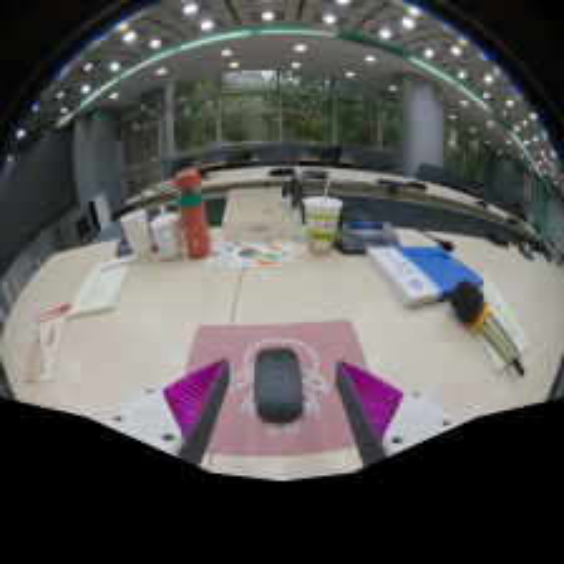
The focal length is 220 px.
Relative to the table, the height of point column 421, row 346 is zero centimetres.
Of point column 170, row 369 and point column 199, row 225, point column 170, row 369 is lower.
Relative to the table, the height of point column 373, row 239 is three centimetres.
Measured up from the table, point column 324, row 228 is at eight centimetres.
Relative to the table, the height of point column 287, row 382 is four centimetres.
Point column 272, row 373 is three centimetres above the table.
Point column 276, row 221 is five centimetres above the table.
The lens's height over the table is twenty-seven centimetres.
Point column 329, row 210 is twelve centimetres above the table.
